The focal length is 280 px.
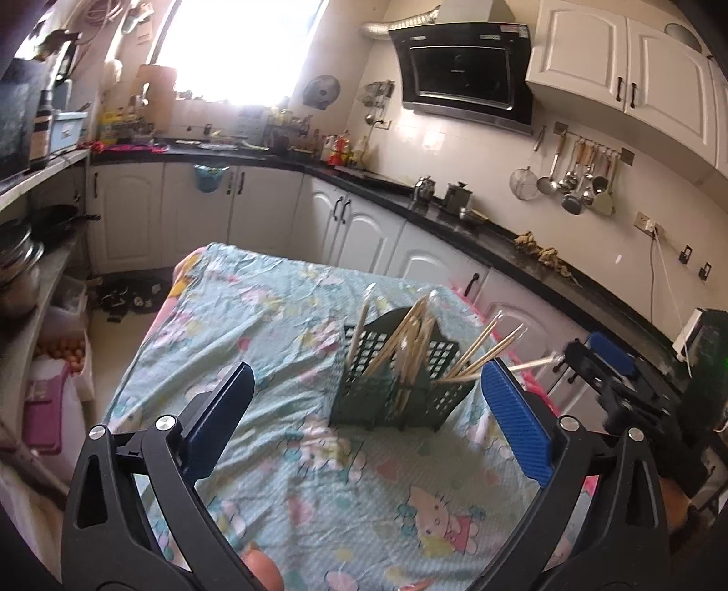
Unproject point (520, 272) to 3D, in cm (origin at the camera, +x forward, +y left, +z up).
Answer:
(74.3, -46.7, 5.0)

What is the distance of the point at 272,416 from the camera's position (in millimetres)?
324

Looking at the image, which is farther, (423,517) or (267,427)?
(267,427)

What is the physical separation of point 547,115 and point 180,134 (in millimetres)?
2168

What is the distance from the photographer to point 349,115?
2000 mm

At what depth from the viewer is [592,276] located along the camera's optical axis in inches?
37.99

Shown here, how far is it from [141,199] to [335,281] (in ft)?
3.770

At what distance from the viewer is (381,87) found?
1736 millimetres

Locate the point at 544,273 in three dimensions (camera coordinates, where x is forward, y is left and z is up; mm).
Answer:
(839, -637, 56)

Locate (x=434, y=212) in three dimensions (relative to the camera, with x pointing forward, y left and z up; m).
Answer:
(1.146, -0.302, 0.331)

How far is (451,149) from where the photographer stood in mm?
1439

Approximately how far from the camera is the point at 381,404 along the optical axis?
0.334 meters

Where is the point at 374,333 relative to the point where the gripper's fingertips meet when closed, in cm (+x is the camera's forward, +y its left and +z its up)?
(23.3, -1.4, -2.2)

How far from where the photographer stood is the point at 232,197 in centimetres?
135.1

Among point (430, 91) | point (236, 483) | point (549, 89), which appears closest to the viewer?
point (236, 483)

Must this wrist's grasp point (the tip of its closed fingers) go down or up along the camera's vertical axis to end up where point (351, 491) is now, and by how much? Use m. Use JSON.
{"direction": "down", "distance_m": 0.198}

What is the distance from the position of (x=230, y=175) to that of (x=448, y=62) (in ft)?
4.378

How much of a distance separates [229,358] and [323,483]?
0.231m

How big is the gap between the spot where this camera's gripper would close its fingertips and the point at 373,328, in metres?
0.231

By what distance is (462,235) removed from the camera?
86.9cm

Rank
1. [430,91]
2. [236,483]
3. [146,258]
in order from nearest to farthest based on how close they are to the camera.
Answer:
[236,483] < [146,258] < [430,91]

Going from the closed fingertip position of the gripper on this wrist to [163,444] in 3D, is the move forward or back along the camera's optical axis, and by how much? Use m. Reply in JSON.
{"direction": "back", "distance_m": 0.080}

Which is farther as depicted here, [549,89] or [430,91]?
[430,91]

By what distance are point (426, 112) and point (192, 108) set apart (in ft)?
5.108

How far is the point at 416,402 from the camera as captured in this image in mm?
342

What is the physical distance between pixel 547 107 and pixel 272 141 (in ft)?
5.706

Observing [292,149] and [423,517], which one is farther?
[292,149]
